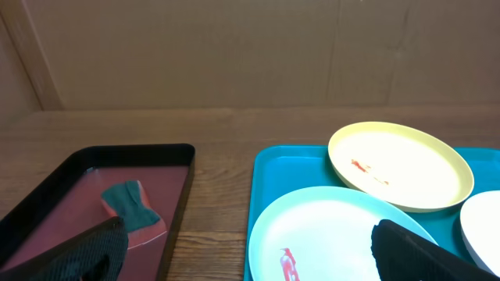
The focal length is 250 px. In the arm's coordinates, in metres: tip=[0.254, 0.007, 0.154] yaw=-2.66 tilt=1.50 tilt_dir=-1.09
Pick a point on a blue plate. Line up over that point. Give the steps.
Blue plate: pixel (336, 229)
Spot straight below the gripper: below the image
Error right in the image ~ 0.096 m
Error up in the image ~ 0.132 m
Image right, in the arm's axes = (cos(yaw), sin(yaw)) = (cos(-2.66), sin(-2.66)) = (-0.886, -0.463)
Image up, in the arm's axes = (-sin(yaw), cos(yaw)) = (0.463, -0.886)
Move = error right * image right + error up * image up = 0.096 * (-0.886, -0.463) + 0.132 * (0.463, -0.886) = (-0.024, -0.161) m
Goal = tip + move = (0.254, 0.007) + (-0.024, -0.161) = (0.230, -0.154) m
Distance to move = sqrt((-0.024)**2 + (-0.161)**2) = 0.163 m
Lined up already (within 0.02 m)? 0.163 >= 0.02, so no
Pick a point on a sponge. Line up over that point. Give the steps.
Sponge: pixel (133, 204)
Spot straight below the gripper: below the image
Error right in the image ~ -0.138 m
Error up in the image ~ 0.151 m
Image right, in the arm's axes = (cos(yaw), sin(yaw)) = (cos(-2.66), sin(-2.66)) = (-0.886, -0.463)
Image up, in the arm's axes = (-sin(yaw), cos(yaw)) = (0.463, -0.886)
Move = error right * image right + error up * image up = -0.138 * (-0.886, -0.463) + 0.151 * (0.463, -0.886) = (0.192, -0.070) m
Goal = tip + move = (0.254, 0.007) + (0.192, -0.070) = (0.446, -0.063) m
Distance to move = sqrt(0.192**2 + (-0.070)**2) = 0.204 m
Lined up already (within 0.02 m)? 0.204 >= 0.02, so no
